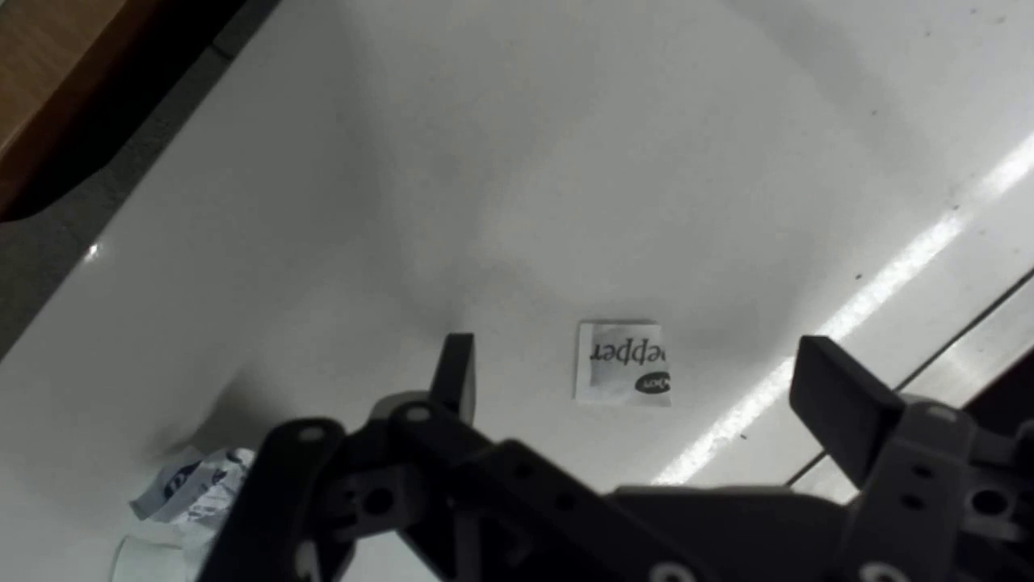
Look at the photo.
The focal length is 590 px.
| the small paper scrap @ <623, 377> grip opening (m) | 0.027 |
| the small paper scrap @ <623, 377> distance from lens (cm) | 17.6 |
